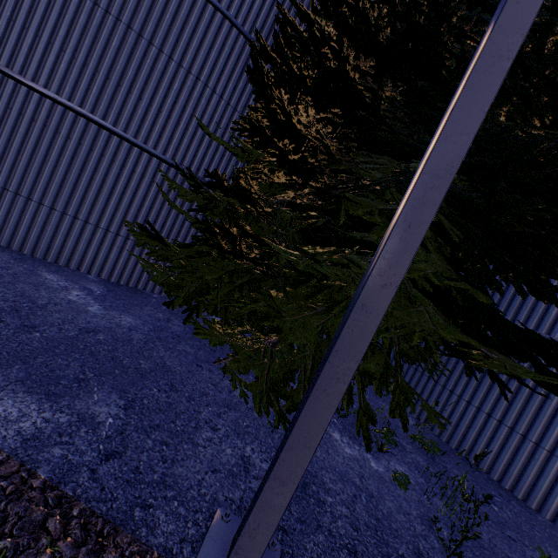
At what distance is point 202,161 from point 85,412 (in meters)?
5.31

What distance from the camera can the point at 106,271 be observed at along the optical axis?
5844 mm

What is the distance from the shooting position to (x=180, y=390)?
3377mm

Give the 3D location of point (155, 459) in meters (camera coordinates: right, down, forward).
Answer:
(-1.02, 1.49, 2.31)

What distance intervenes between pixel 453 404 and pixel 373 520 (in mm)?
4277

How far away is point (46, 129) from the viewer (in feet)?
16.2

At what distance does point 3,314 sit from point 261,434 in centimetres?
328

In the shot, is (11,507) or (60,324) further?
(60,324)

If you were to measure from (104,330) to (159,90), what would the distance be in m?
4.66

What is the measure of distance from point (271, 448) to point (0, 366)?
8.91 ft

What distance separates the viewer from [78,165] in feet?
17.1

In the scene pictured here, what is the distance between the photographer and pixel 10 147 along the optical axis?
4844 mm

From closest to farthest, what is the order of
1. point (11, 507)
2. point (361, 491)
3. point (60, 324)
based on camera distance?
point (11, 507)
point (361, 491)
point (60, 324)

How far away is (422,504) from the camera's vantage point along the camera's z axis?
11.2 feet

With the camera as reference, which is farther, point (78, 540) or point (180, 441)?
point (180, 441)

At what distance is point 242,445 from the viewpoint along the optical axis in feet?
9.68

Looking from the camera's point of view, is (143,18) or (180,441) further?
(143,18)

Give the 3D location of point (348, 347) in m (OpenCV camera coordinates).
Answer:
(0.40, 0.40, 1.63)

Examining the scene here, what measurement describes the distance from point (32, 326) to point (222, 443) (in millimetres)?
2578

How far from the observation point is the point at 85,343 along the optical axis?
3.39 m

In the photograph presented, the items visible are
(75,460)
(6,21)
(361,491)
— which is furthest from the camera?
(6,21)

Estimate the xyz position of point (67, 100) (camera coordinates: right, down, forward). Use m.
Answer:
(-3.75, -3.16, 4.95)

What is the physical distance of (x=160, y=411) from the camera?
9.39 feet
